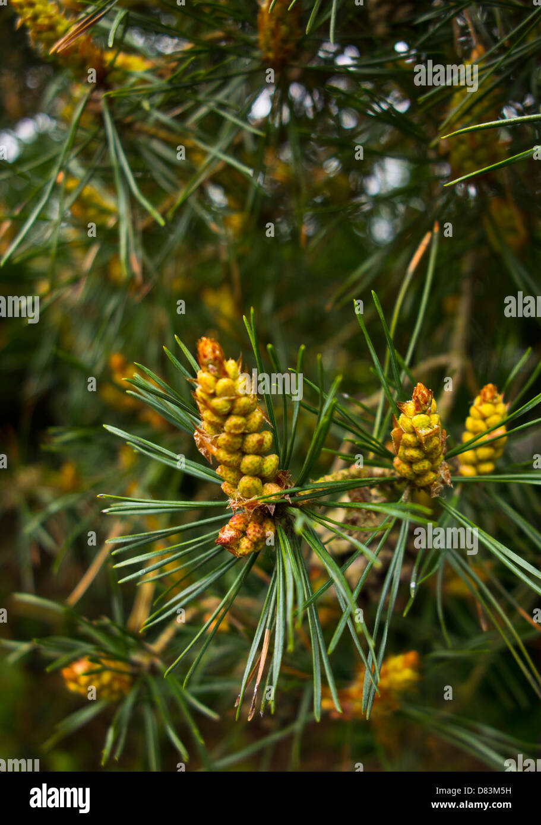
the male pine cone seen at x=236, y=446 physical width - 0.016 m
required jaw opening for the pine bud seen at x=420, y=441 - 0.013 m
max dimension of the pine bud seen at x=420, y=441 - 0.027 m
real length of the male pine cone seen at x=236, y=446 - 0.049 m
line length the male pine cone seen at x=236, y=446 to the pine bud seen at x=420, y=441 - 0.046 m
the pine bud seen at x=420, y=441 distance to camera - 0.170 m
